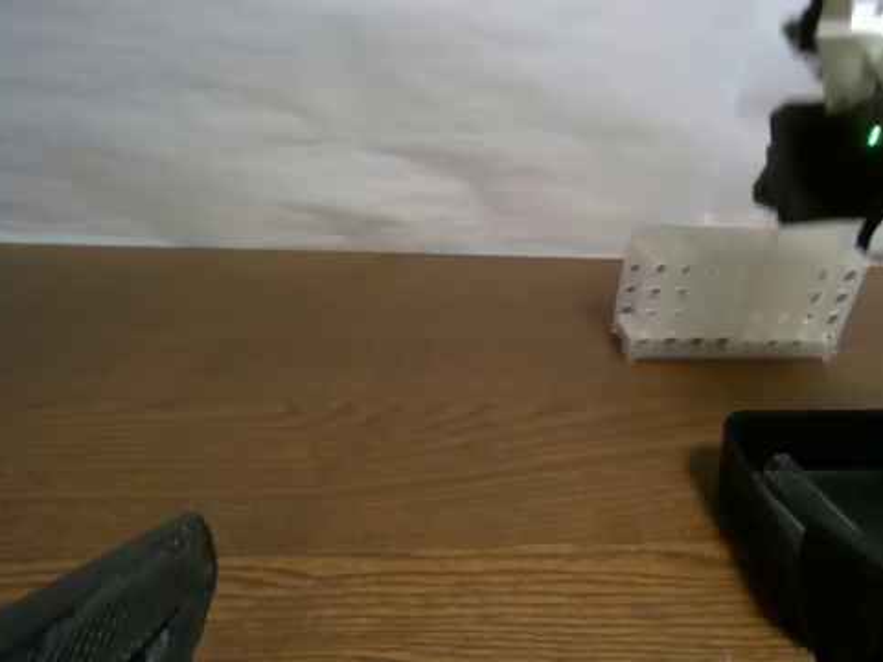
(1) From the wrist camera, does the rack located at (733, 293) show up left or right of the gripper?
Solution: right
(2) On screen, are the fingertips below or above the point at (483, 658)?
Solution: above
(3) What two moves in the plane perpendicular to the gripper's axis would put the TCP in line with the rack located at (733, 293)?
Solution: 0.156 m to the right; 0.104 m down
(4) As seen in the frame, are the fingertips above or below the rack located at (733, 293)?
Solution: below
